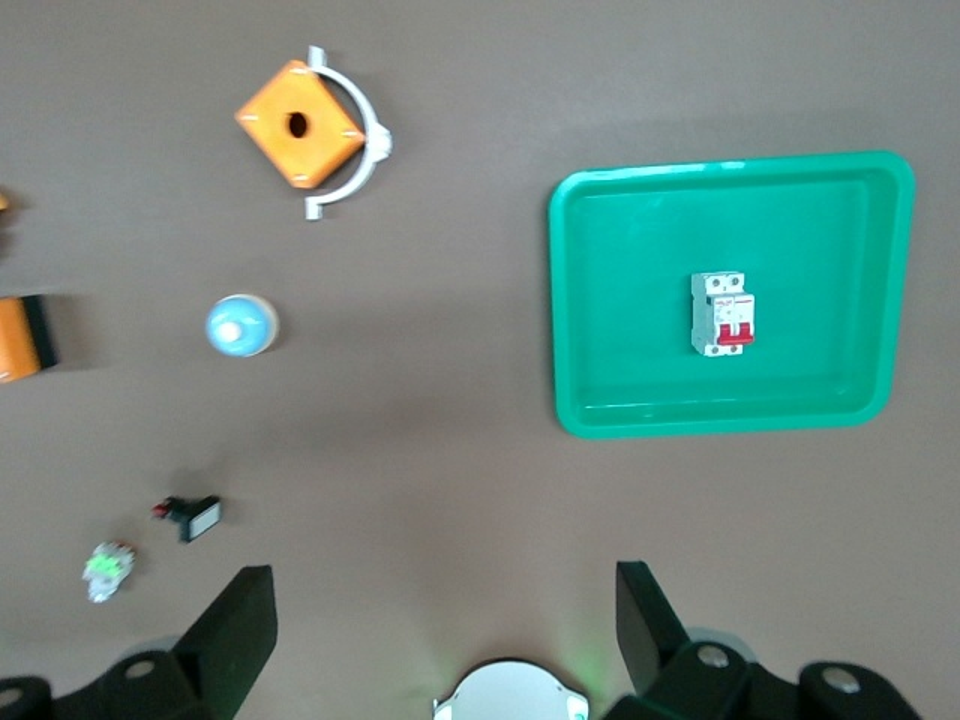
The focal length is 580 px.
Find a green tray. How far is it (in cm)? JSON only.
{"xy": [815, 225], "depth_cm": 55.9}
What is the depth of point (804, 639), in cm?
68.1
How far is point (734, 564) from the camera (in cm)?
65.8
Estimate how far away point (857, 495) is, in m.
0.631
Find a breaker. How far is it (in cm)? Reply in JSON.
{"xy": [722, 330], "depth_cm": 52.2}
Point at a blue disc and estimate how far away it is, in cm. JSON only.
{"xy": [242, 321], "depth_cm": 56.3}
